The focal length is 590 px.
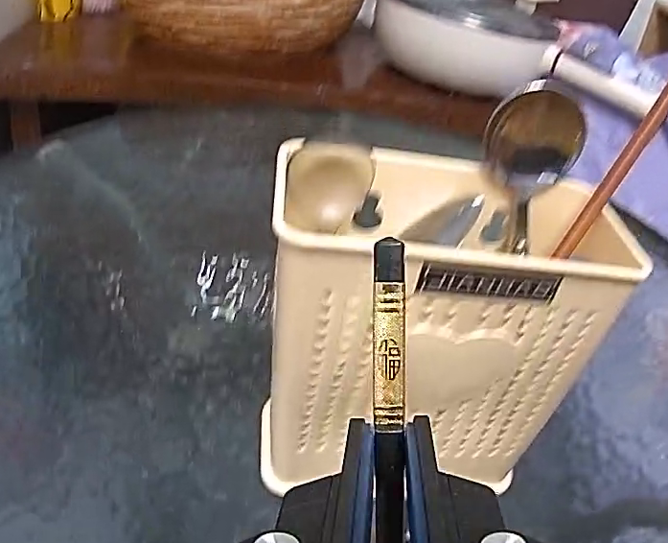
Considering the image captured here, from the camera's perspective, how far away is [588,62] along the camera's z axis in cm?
75.7

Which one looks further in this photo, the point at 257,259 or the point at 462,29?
the point at 462,29

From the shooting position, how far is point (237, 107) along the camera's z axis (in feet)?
2.16

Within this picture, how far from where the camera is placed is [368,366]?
22.1 cm

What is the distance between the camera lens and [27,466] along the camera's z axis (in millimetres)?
263

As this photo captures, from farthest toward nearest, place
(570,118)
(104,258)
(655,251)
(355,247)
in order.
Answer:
1. (655,251)
2. (104,258)
3. (570,118)
4. (355,247)

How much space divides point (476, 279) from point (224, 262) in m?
0.26

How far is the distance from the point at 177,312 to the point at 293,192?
0.18m

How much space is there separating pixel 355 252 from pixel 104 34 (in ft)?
2.76

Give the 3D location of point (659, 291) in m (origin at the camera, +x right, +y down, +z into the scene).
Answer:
(0.302, 0.018, 0.487)

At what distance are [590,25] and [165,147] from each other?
76.8cm

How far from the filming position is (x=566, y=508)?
290mm

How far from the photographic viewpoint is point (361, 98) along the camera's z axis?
0.74m

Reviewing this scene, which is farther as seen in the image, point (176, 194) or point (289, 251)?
point (176, 194)

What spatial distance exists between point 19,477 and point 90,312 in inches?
5.08

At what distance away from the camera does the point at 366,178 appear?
24.4 cm

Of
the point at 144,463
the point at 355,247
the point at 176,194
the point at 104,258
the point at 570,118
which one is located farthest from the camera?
the point at 176,194

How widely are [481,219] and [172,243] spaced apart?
260mm

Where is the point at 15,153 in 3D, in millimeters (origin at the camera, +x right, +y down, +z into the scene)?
(-314, -115, 508)

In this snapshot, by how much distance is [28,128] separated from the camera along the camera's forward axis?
0.74 m

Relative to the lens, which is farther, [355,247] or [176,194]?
[176,194]

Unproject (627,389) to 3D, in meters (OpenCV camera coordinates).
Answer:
(0.206, 0.084, 0.373)

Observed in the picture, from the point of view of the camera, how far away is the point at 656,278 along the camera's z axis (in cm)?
50.2
